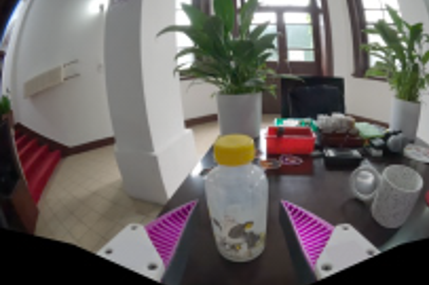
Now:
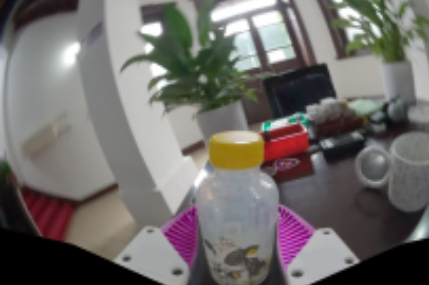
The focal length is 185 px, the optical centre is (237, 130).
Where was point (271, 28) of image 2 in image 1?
[298, 28]
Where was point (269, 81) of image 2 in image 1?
[288, 81]
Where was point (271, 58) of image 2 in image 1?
[291, 56]
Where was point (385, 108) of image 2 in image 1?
[386, 138]
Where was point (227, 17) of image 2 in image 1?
[258, 6]
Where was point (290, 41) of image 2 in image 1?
[313, 45]
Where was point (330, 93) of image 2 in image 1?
[341, 108]
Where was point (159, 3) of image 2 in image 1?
out of view
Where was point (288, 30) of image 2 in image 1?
[314, 34]
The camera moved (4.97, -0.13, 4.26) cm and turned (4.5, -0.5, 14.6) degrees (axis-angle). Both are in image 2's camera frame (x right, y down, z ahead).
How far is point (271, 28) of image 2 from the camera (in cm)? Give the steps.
In image 1: (298, 28)
Lens distortion: too large to triangulate
Depth by eye ≈ 329.3 cm
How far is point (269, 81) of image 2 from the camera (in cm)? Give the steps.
In image 1: (288, 81)
Lens distortion: small
Without the rotation = (288, 81) rotated by (-4.5, 0.5, -14.6) degrees = (277, 85)
Disparity in x = 277 - 269 = 8 px, too small to triangulate
Depth by eye ≈ 109.2 cm
